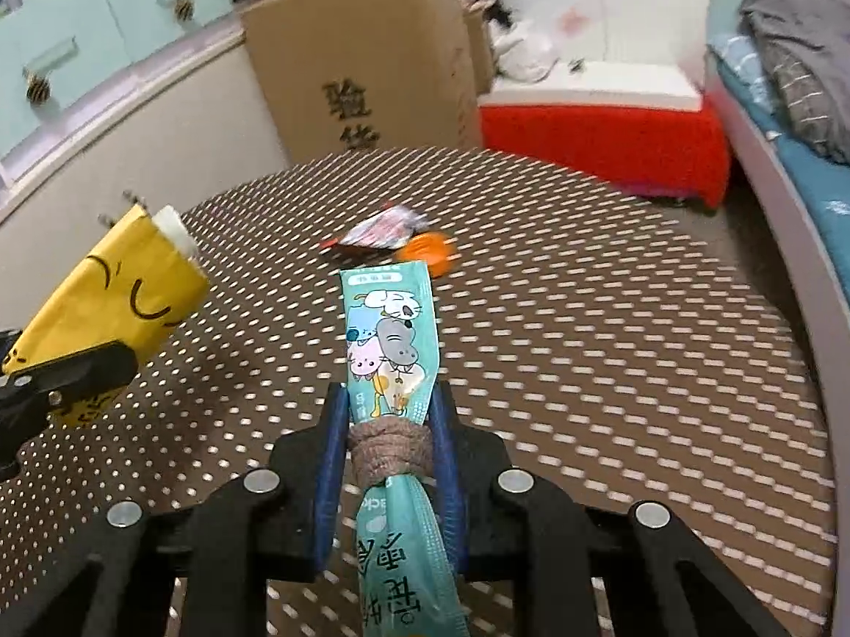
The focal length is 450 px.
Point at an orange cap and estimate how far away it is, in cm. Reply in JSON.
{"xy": [433, 245], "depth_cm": 26.9}
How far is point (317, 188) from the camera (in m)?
0.38
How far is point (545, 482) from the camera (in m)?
0.07
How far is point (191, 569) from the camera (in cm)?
5.2
